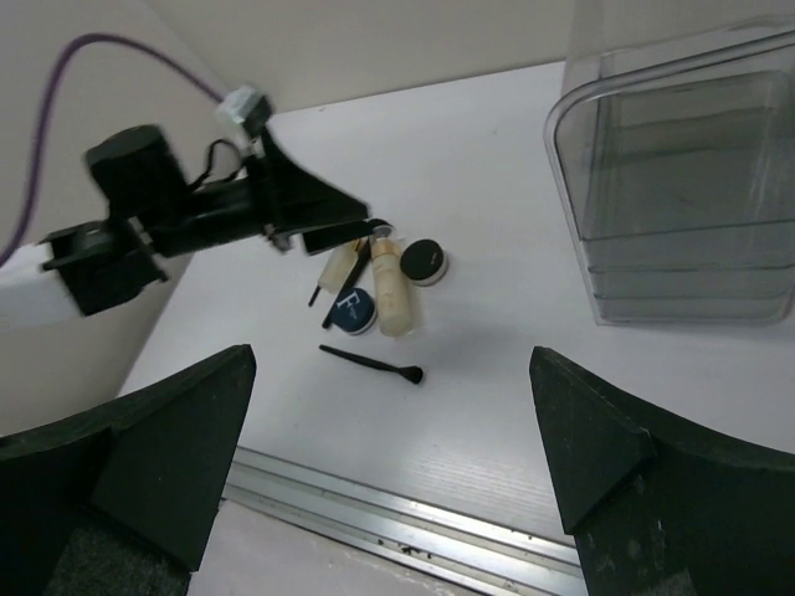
1. What's the horizontal offset of the aluminium rail from the tool tip in this view?
0.8cm right
2. The aluminium rail — depth?
approximately 52.8cm
